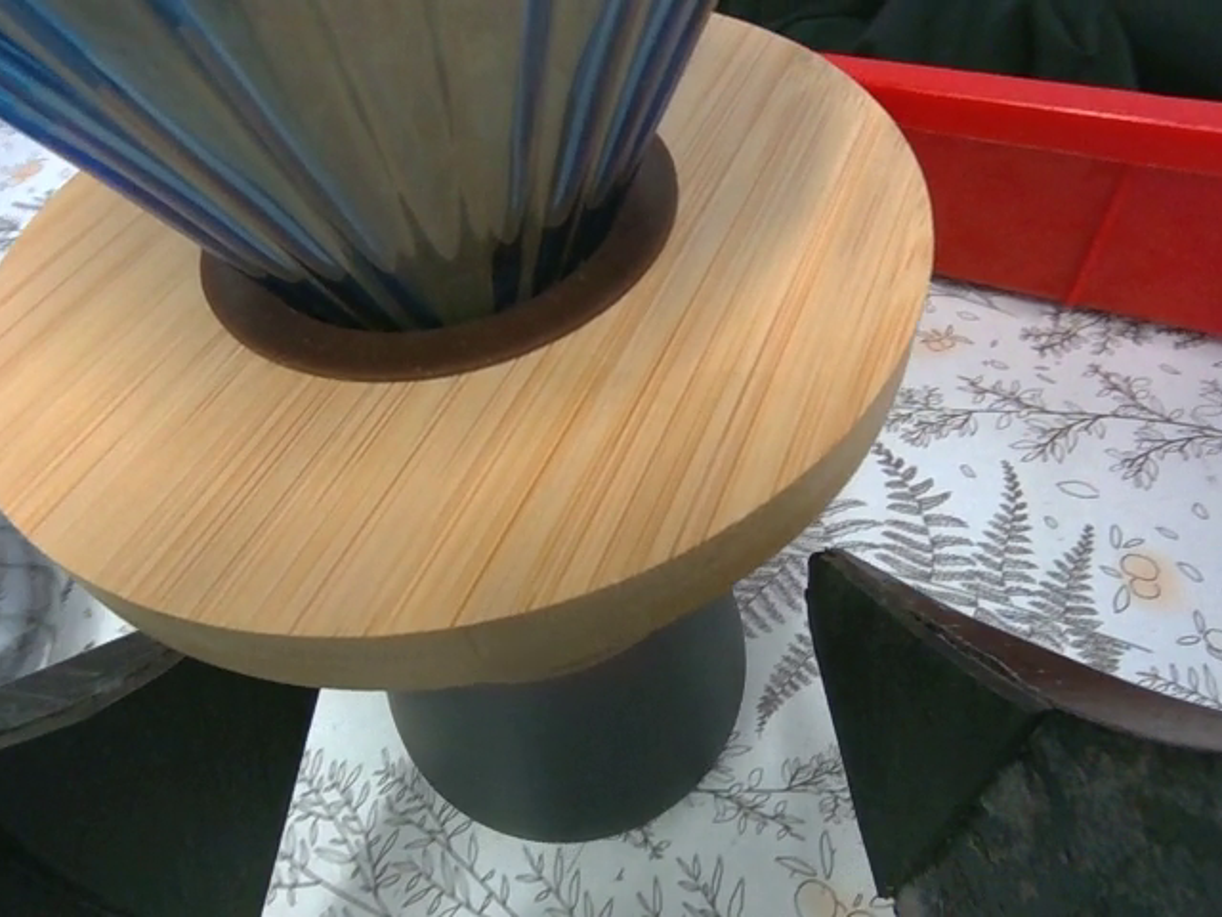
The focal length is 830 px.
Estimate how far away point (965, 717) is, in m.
0.09
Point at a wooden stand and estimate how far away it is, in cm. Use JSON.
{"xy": [438, 533], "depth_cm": 7.1}
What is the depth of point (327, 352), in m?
0.09
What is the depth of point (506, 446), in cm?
7.6
